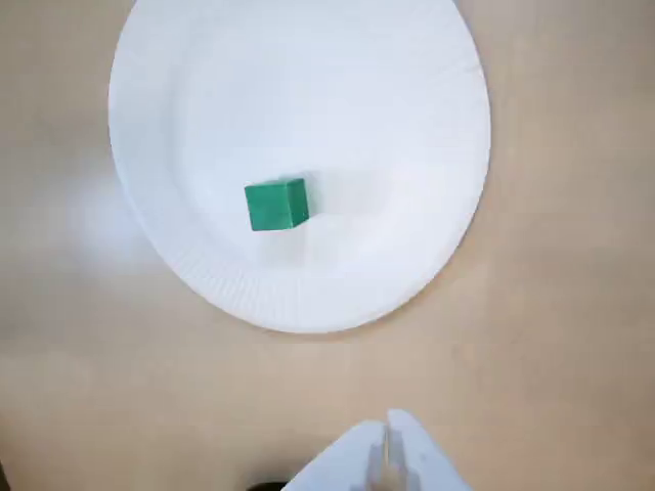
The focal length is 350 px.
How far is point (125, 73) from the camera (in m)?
0.187
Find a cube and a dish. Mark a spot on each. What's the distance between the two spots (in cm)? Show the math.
Cube: at (276, 206), depth: about 17.4 cm
Dish: at (389, 123), depth: about 16.3 cm
Offset in the image plane: about 6.3 cm
Depth offset = 17.4 - 16.3 = 1.1 cm
Total distance = sqrt(offset in the image plane^2 + depth offset^2) = sqrt(6.3^2 + 1.1^2) = 6.4 cm
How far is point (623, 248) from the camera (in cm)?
15.6
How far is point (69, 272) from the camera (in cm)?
25.0
